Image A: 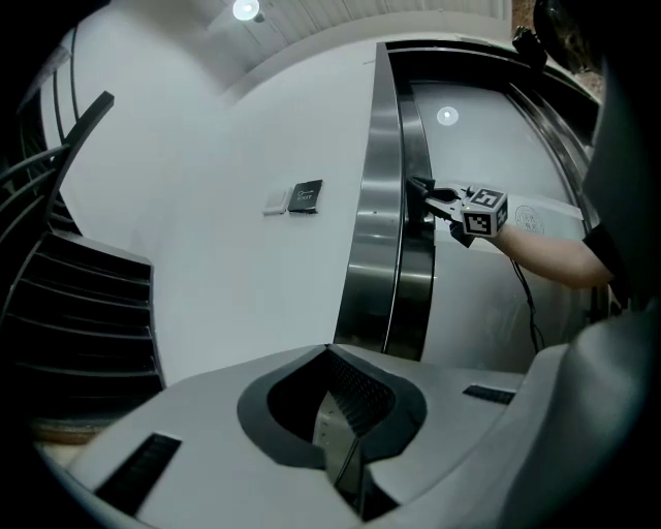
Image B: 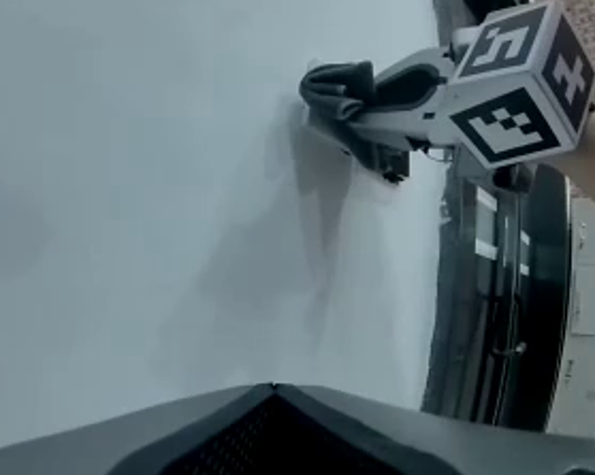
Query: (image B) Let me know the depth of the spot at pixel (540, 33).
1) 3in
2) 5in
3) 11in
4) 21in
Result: 2
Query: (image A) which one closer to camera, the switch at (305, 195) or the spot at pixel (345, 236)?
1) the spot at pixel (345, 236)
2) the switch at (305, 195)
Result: 1
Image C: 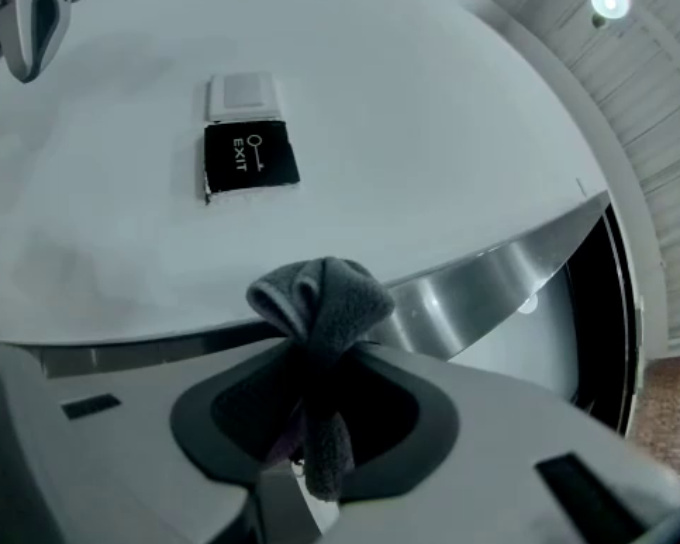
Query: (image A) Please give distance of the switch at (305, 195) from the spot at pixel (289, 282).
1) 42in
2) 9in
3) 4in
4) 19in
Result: 2
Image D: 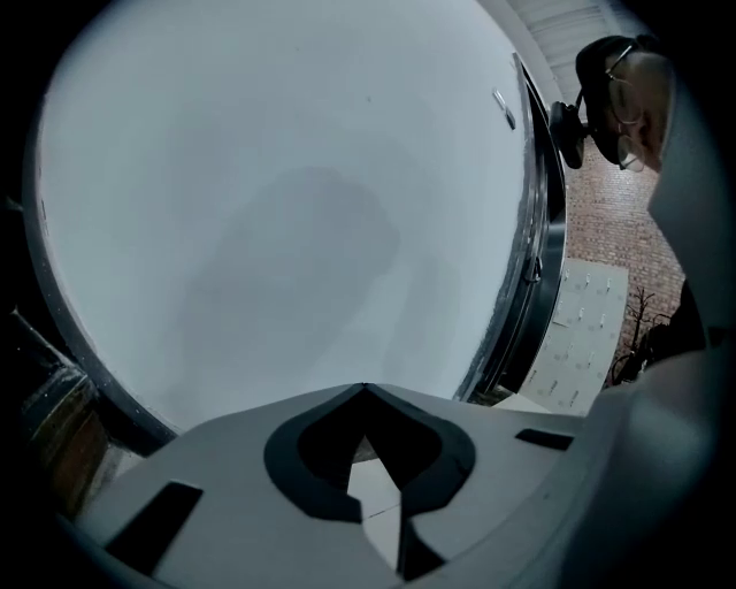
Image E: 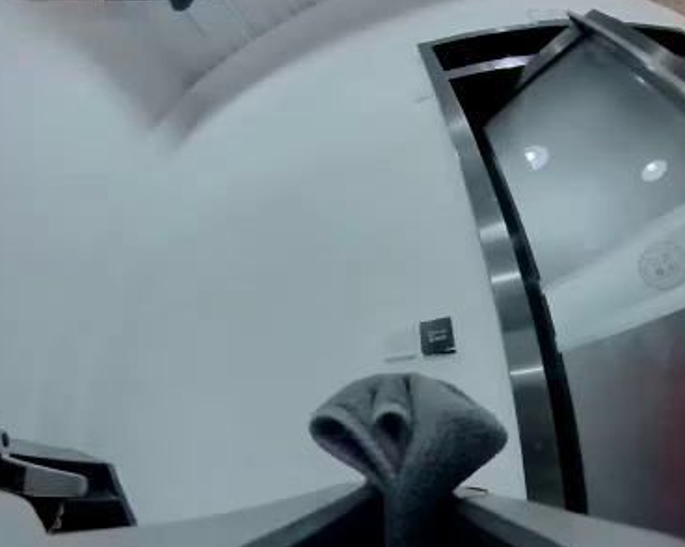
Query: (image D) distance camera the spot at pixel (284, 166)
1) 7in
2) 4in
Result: 1
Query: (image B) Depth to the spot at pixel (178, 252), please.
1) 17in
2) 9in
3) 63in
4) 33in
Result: 2
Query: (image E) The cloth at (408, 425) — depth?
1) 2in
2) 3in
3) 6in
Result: 2
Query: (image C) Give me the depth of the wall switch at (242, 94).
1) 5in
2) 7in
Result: 2
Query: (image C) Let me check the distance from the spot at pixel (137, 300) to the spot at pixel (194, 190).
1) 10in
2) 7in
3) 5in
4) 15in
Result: 3
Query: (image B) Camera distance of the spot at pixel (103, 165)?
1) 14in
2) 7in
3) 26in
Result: 2
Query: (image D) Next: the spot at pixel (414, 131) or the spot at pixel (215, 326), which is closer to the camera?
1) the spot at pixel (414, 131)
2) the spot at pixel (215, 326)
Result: 2
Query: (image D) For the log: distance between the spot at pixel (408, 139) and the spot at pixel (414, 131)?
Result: 1in
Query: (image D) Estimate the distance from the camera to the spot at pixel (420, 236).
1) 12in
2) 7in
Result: 1
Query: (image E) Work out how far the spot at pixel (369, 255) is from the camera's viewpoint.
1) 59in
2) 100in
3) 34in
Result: 3
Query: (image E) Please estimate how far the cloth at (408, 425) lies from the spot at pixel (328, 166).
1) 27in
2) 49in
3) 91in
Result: 2
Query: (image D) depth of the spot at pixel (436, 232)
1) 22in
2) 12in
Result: 2
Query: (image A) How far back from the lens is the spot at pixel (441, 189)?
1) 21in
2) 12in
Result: 2
